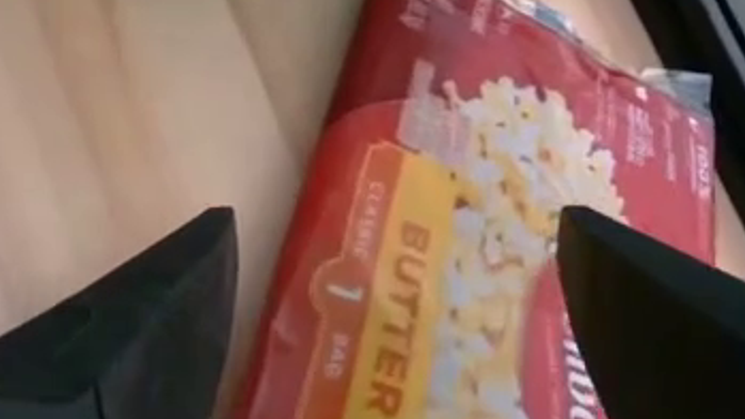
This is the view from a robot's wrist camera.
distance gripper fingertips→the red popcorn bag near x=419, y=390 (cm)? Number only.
3.3
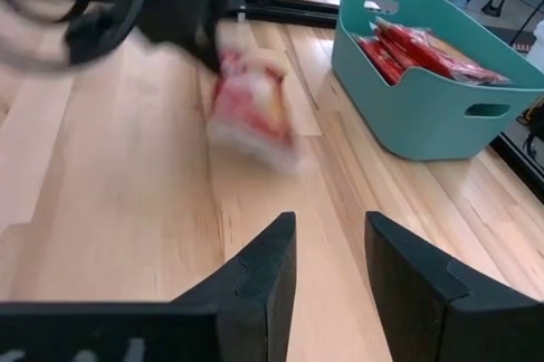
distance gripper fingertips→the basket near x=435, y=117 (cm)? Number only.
30.9
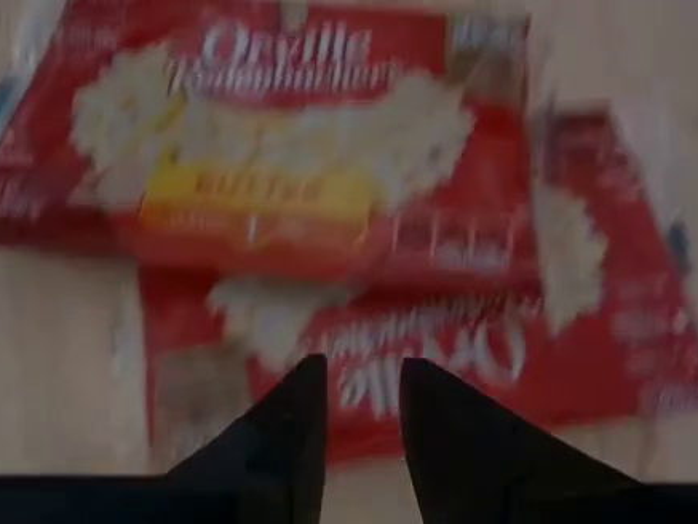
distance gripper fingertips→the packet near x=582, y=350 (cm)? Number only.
8.5
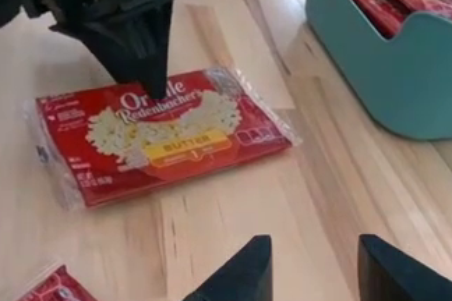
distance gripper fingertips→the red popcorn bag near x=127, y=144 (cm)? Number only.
23.0
